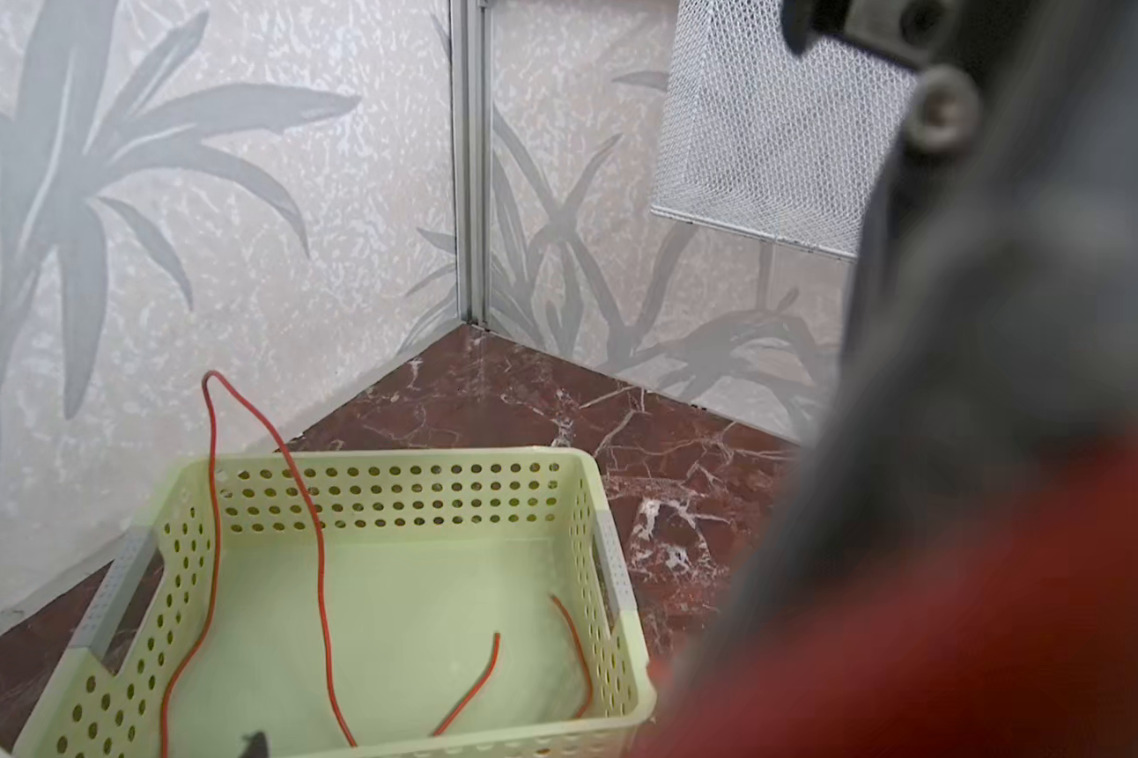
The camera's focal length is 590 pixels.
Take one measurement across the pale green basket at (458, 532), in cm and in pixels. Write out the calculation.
True span ≈ 29.8 cm
Opposite edges: (60, 661), (633, 598)
Apparent span = √((633 - 60)² + (661 - 598)²) = 576 px
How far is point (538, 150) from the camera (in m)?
0.687
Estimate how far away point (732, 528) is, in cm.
52.2
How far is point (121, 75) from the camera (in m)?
0.393
